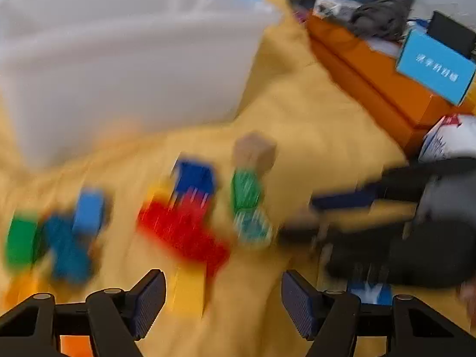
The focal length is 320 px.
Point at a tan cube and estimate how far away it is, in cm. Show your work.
Position in the image: (255, 151)
Endpoints: (234, 145), (274, 161)
Span in the image = sqrt((274 - 234)**2 + (161 - 145)**2) = 43 px
Real span ~ 3.9 cm
Depth = focal length * real span / span in the image = 320 * 3.9 / 43 = 29.0 cm
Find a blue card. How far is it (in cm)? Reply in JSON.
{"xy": [427, 62], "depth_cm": 29.2}
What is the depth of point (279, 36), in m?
0.449
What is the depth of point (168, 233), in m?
0.216
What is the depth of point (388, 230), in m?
0.146
